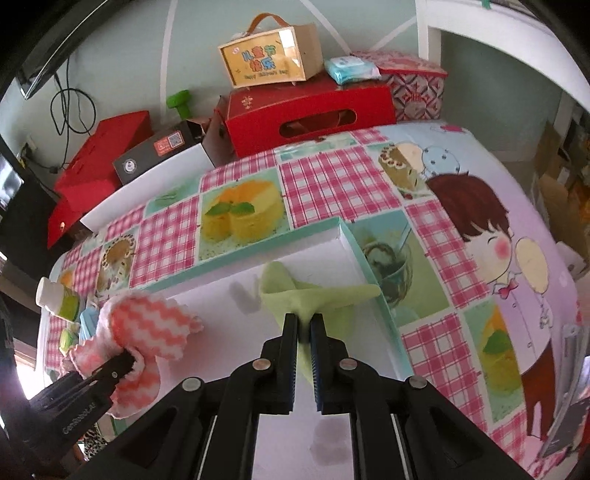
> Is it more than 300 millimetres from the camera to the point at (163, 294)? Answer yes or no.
no
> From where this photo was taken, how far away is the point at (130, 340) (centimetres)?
It's about 12.7 centimetres away.
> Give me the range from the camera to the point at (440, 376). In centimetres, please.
Depth: 13.8 centimetres.
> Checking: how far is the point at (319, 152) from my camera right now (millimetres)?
It's roughly 290 millimetres from the lens.
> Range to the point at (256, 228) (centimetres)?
Somewhere near 24.7 centimetres.
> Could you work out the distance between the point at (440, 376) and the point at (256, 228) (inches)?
9.1 inches or so.
